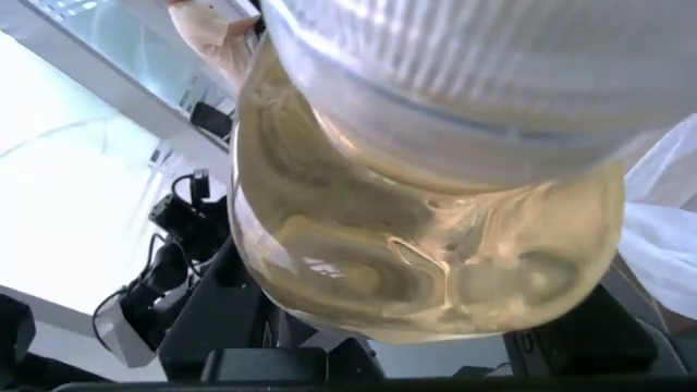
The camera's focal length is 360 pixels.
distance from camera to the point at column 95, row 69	1605 millimetres
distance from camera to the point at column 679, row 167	427 millimetres
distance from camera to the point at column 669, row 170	433 millimetres
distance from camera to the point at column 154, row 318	587 millimetres
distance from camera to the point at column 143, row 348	590 millimetres
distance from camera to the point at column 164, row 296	585 millimetres
